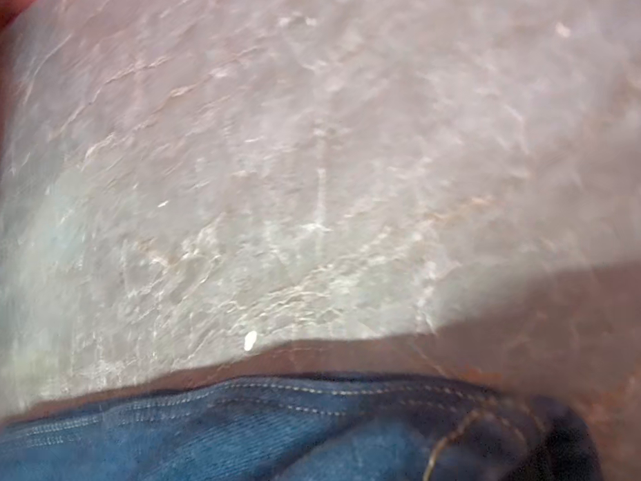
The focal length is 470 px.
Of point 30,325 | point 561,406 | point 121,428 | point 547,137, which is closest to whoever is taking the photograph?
point 561,406

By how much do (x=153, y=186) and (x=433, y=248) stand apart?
17.4 centimetres

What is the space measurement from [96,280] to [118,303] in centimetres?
3.0

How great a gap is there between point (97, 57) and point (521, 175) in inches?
12.22

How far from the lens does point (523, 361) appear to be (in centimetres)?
12.0

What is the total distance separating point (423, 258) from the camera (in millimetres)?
149

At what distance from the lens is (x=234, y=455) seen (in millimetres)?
162

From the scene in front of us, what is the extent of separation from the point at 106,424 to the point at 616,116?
0.778 ft

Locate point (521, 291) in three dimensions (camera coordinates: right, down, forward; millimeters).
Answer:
(57, 14, 126)

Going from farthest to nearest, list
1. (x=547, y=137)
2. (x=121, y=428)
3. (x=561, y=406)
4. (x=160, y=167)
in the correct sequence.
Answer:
1. (x=160, y=167)
2. (x=121, y=428)
3. (x=547, y=137)
4. (x=561, y=406)

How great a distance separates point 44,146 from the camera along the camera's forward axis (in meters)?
0.375

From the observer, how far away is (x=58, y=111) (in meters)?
0.372

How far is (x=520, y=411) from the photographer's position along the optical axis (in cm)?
11.2

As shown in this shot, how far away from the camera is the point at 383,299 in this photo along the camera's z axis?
0.510ft

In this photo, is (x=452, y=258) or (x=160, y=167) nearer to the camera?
(x=452, y=258)

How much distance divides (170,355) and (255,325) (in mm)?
56

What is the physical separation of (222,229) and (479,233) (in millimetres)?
123

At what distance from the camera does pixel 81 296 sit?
29.1cm

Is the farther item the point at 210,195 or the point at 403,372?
the point at 210,195

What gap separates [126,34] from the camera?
0.328 m

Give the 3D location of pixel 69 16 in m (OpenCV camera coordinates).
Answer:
(-0.185, -0.155, 0.399)

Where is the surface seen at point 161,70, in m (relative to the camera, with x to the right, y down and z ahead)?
(-0.087, -0.088, 0.288)

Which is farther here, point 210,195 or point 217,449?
point 210,195
